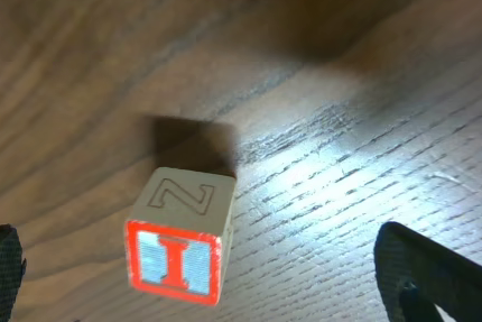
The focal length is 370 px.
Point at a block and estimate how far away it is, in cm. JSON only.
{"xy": [179, 230], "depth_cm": 10.5}
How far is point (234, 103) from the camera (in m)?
0.118
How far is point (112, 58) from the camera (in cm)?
12.2
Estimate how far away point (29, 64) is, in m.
0.131
